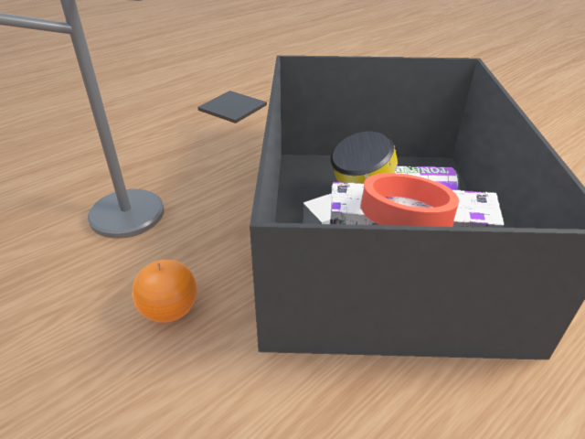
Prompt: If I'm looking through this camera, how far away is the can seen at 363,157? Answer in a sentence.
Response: It's 59.8 centimetres away.

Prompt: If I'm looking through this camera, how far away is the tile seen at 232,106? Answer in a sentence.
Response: It's 92.4 centimetres away.

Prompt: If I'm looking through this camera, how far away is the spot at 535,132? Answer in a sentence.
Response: It's 50.5 centimetres away.

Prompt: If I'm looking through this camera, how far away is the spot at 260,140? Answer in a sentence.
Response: It's 83.3 centimetres away.

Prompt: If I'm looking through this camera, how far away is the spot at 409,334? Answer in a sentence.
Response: It's 45.7 centimetres away.

